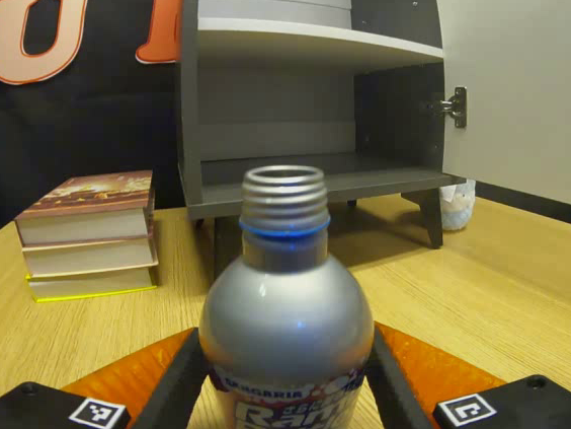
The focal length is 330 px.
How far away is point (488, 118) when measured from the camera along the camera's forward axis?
320mm

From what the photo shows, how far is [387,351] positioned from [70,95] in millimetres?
770

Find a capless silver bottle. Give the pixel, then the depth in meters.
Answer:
(287,334), 0.094 meters

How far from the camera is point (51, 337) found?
26.1 cm

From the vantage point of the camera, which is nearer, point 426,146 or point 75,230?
point 75,230

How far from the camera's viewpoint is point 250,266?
102 millimetres

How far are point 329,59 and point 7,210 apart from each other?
0.839 m

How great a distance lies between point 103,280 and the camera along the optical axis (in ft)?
1.170

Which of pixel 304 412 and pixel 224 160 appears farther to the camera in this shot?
pixel 224 160

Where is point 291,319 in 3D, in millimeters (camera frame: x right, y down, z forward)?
(2, 37, 95)

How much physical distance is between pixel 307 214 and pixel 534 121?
335 mm

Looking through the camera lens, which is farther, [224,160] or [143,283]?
[224,160]

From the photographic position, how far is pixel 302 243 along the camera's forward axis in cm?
9.5

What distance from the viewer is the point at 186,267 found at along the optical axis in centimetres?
45.3

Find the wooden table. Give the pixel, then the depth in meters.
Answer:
[524,293], 0.316 meters

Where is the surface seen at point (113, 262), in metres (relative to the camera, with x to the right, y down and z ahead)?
(-0.209, 0.071, 0.355)

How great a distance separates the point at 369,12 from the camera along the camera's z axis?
49.5cm

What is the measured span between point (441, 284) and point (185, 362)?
34.5cm

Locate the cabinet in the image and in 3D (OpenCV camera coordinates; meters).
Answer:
(281, 34), at (-0.003, -0.203, 0.279)

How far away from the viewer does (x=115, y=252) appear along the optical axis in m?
0.351

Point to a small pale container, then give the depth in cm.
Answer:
(459, 205), 47.2 cm
